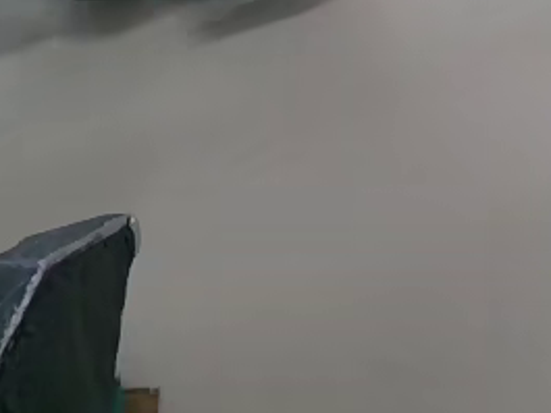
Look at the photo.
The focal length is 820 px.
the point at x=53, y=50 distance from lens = 0.30 meters
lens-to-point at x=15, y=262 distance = 0.08 meters
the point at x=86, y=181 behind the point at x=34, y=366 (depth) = 0.19 meters
